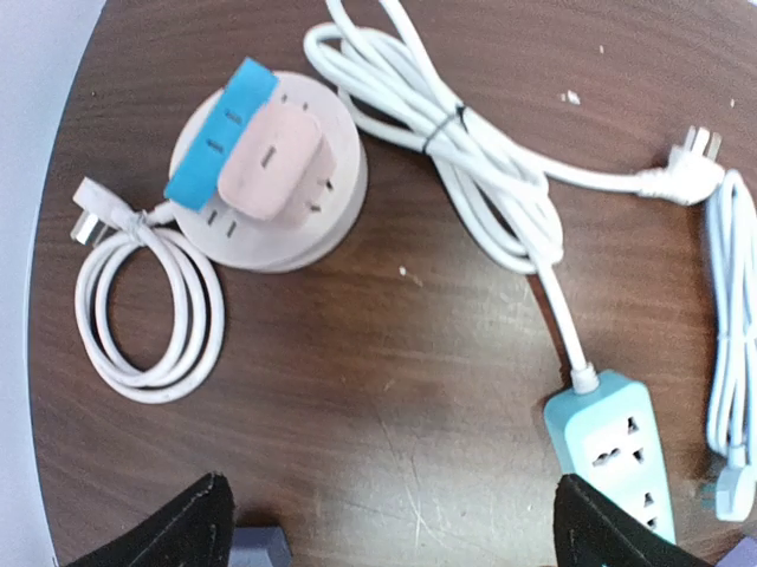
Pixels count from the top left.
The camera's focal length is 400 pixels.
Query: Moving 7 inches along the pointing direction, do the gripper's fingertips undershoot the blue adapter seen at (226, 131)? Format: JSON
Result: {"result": false}
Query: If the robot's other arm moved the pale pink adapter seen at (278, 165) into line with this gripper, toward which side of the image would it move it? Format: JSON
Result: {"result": "right"}
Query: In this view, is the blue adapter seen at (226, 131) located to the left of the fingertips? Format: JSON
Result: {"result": true}
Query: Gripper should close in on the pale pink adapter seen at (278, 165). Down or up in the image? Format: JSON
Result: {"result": "up"}
